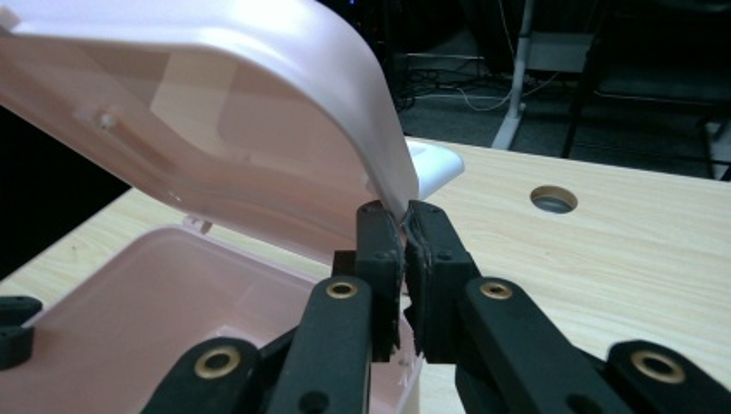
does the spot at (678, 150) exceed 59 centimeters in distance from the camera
yes
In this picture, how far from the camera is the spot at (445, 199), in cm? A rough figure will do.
45 centimeters
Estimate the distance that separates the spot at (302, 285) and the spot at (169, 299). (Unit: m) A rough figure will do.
0.13 meters
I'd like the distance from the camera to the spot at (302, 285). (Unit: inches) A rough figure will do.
9 inches
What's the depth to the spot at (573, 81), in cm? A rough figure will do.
182 centimeters
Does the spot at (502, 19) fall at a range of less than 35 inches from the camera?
no
